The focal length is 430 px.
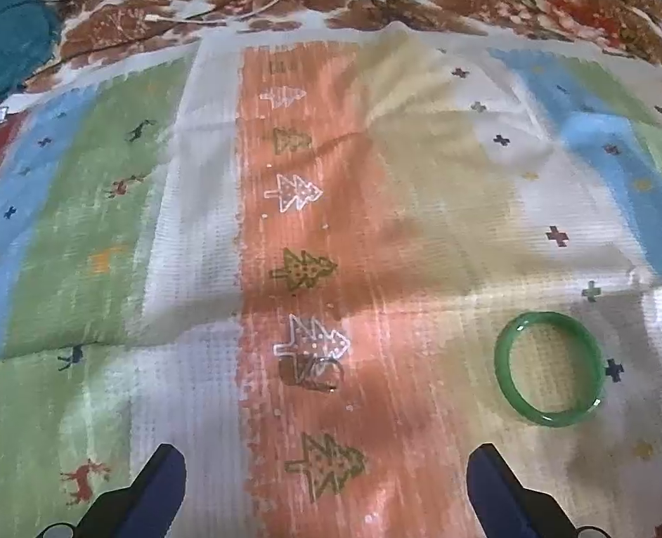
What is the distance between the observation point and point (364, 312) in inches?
9.65

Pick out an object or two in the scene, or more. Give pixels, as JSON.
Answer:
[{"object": "green bangle", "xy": [502, 369]}]

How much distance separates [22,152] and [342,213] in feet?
1.231

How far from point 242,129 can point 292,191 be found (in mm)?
94

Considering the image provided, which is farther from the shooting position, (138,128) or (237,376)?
(138,128)

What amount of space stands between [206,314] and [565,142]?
35.8cm

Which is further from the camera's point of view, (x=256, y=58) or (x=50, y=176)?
(x=256, y=58)

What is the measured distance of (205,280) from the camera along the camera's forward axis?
0.274m

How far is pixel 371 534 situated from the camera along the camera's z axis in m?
0.181

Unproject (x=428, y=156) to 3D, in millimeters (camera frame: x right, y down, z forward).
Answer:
(79, -94, 342)

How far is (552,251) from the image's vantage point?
0.283m

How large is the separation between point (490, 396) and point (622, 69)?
2.006ft

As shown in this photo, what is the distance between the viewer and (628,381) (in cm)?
22.3

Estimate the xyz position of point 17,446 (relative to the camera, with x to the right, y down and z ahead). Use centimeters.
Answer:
(-19.5, 10.0, 19.8)

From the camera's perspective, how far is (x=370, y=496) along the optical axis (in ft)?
0.636

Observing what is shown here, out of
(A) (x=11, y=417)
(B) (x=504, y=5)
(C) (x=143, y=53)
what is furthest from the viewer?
(B) (x=504, y=5)

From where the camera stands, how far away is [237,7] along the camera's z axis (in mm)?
552

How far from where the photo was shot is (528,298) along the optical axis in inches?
10.00
